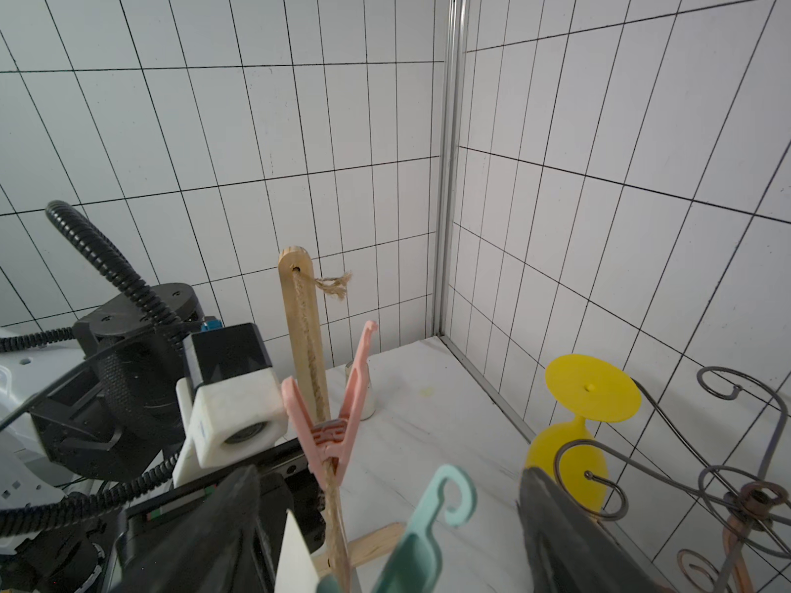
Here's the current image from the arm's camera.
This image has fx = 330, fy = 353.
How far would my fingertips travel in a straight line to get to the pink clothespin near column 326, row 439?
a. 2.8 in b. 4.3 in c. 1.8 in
c.
